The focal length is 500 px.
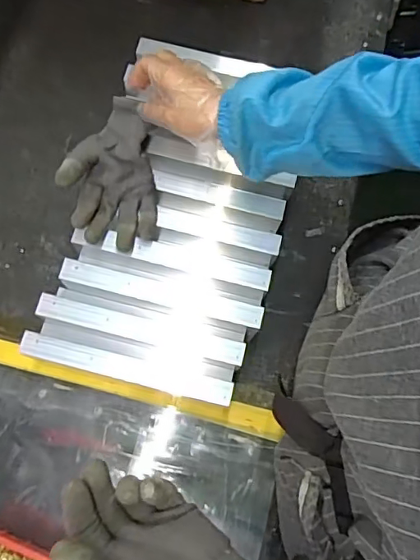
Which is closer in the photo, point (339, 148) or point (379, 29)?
point (339, 148)

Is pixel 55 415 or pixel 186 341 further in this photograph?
pixel 55 415

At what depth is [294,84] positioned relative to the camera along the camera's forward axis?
459 millimetres

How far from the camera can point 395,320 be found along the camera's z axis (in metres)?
0.252

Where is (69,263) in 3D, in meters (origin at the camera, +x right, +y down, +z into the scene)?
(-0.157, -0.019, 0.554)

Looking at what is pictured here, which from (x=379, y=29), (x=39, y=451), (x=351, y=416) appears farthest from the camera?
(x=379, y=29)

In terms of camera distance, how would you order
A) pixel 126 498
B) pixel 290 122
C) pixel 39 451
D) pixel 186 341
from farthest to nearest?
1. pixel 39 451
2. pixel 186 341
3. pixel 290 122
4. pixel 126 498

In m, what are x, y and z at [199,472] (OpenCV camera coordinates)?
(-0.013, 0.227, 0.587)

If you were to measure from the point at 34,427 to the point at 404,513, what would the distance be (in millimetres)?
490

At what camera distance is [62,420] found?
60.6cm

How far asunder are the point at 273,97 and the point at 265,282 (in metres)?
0.201

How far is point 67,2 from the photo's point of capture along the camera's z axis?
76.8 centimetres

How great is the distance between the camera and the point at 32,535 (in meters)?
0.569

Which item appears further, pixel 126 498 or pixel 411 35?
pixel 411 35

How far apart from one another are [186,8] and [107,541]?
75.3cm

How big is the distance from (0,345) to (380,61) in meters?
0.530

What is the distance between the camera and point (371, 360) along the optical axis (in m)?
0.273

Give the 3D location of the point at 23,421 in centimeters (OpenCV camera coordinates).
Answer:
(-22.6, 17.2, 60.4)

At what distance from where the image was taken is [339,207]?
691 millimetres

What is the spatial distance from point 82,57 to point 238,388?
1.783 feet

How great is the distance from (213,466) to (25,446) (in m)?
0.226

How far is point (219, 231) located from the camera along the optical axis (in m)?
0.577

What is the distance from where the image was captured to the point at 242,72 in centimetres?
64.9
